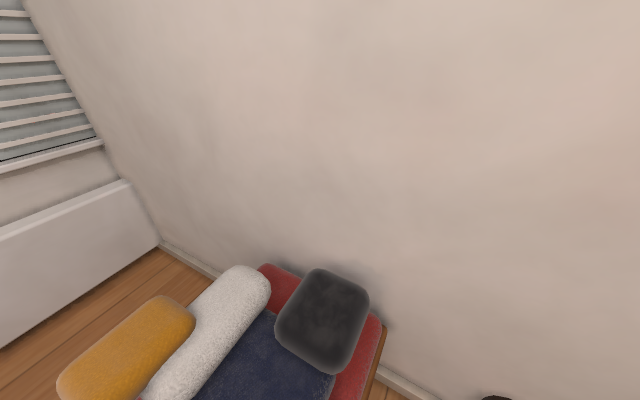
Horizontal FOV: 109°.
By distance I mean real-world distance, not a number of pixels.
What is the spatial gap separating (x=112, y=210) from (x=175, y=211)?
418mm

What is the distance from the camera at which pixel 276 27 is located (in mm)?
507

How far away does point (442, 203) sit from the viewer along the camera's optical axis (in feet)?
1.73

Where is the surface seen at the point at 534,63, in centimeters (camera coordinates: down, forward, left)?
(-20.7, 34.7, -32.6)

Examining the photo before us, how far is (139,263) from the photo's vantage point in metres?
1.64

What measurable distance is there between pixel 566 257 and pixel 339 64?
23.99 inches

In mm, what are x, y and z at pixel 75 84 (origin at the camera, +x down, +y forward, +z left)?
(-566, 1119, 1199)

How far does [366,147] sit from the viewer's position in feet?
1.80

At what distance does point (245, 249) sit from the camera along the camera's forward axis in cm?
114.1

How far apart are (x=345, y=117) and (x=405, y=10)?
0.701 feet

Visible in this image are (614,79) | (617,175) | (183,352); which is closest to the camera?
(614,79)

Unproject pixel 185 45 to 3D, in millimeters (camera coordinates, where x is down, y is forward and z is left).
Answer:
(-446, 658, 388)

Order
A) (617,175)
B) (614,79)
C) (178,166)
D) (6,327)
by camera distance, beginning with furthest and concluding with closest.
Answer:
(6,327), (178,166), (617,175), (614,79)

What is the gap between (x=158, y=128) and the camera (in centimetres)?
95.7

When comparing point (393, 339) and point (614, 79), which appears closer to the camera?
point (614, 79)

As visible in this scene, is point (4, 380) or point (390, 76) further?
point (4, 380)

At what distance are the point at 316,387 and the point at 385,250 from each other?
384 millimetres

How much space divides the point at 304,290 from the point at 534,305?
56.8cm

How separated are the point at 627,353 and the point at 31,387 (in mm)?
2151

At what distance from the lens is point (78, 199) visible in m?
1.28

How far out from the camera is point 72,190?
51.27 inches

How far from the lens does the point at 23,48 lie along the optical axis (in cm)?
101.3
